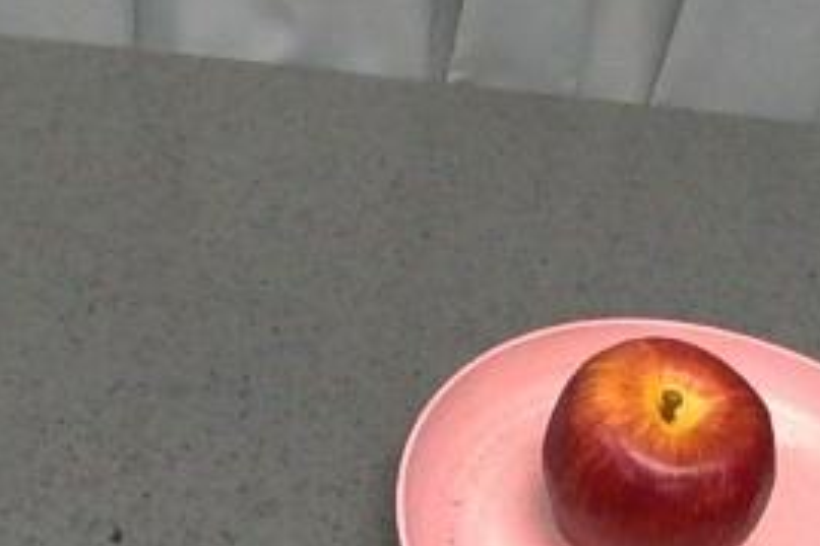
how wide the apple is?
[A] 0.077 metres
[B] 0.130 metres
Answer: [A] 0.077 metres
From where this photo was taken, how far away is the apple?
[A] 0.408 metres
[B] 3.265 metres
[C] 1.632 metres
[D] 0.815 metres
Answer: [A] 0.408 metres
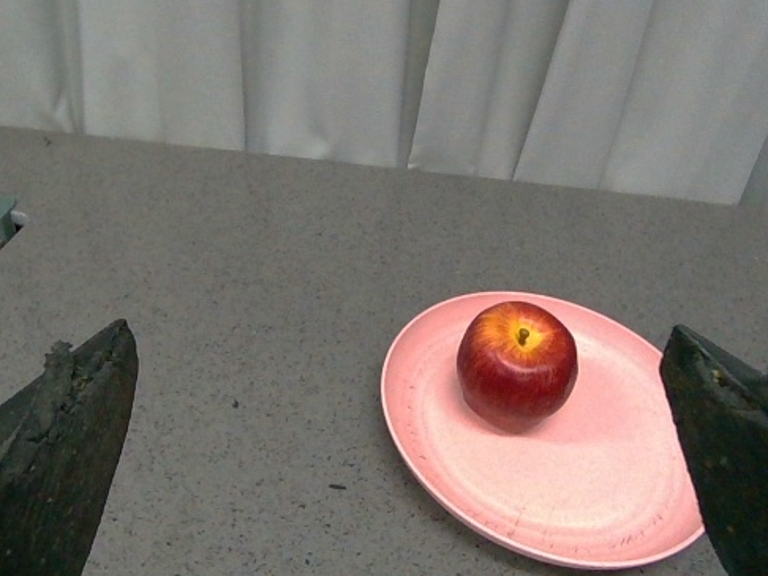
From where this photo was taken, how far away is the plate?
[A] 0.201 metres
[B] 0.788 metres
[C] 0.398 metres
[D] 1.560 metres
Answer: [C] 0.398 metres
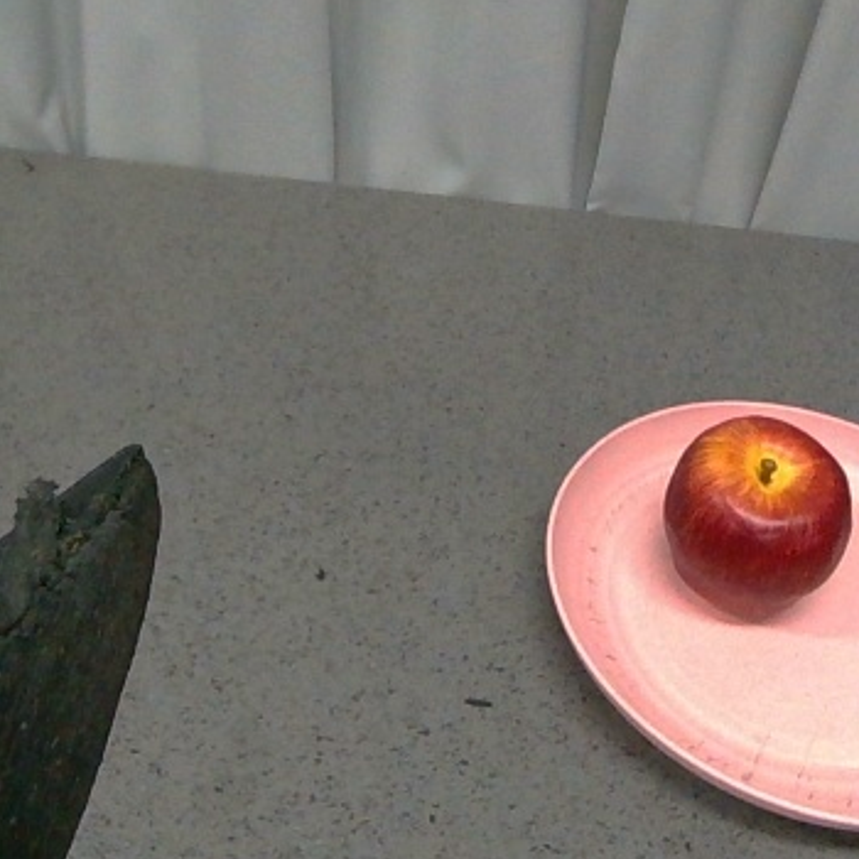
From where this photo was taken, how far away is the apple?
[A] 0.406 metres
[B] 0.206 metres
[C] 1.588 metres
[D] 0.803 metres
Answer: [A] 0.406 metres
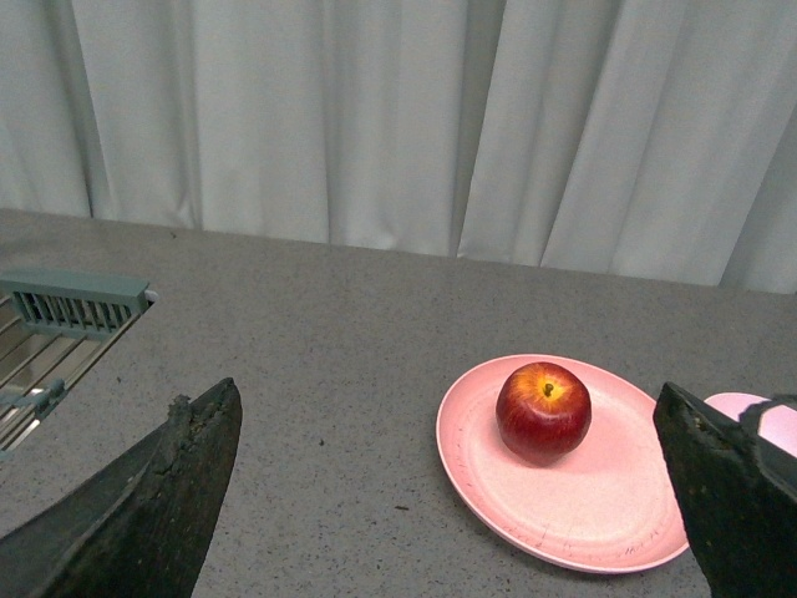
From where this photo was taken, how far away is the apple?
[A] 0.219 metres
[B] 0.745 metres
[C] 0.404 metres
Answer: [C] 0.404 metres
